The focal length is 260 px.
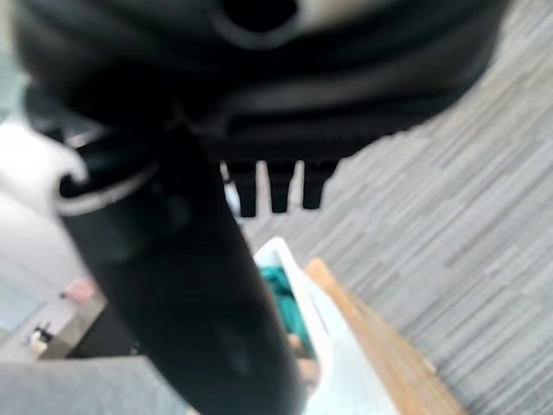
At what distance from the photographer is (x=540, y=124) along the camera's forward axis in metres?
0.835

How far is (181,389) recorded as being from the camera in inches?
3.25

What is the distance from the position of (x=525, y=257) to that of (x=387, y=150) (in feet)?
3.283

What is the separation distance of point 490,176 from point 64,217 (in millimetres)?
1113

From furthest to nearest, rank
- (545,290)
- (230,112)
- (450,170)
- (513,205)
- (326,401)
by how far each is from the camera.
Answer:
(450,170) → (513,205) → (545,290) → (326,401) → (230,112)

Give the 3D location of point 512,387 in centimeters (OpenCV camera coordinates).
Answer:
(47.3, 34.2, 51.0)

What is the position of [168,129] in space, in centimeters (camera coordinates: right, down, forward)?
(-2.7, -2.1, 6.4)

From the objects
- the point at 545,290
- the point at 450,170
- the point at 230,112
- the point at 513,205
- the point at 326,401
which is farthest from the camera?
the point at 450,170

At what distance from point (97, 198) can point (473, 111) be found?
148.7 centimetres

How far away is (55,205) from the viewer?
0.063 metres

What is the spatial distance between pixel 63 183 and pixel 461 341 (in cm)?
82.3

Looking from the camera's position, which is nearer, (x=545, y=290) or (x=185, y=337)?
(x=185, y=337)

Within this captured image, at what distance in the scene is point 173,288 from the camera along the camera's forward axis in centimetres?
7.1

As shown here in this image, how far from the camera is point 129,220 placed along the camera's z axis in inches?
2.52

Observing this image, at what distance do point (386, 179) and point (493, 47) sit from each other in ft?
4.596

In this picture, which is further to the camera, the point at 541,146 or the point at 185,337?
the point at 541,146

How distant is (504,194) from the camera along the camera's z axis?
78.8 centimetres

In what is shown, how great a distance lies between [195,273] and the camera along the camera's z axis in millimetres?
73

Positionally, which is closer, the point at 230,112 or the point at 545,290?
the point at 230,112

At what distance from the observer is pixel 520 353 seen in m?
0.534

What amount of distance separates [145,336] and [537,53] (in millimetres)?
1641

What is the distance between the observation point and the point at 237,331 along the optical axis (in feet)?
0.264

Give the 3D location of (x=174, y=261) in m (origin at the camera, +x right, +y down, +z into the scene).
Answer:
(-0.027, 0.012, 0.070)
